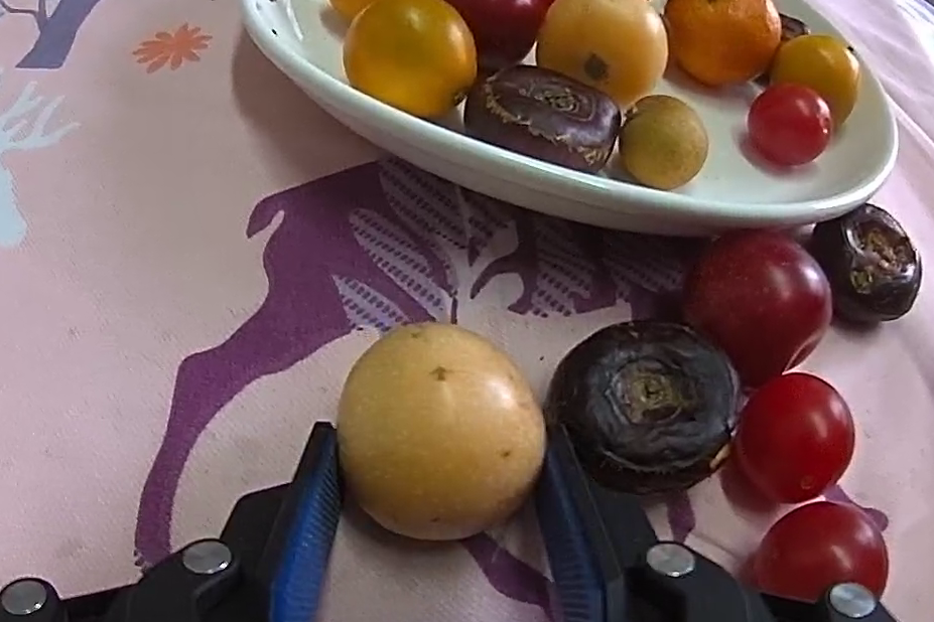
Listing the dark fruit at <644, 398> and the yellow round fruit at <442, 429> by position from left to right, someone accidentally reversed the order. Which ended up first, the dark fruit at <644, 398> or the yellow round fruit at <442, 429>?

The dark fruit

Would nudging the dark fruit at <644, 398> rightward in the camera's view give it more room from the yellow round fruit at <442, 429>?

Yes

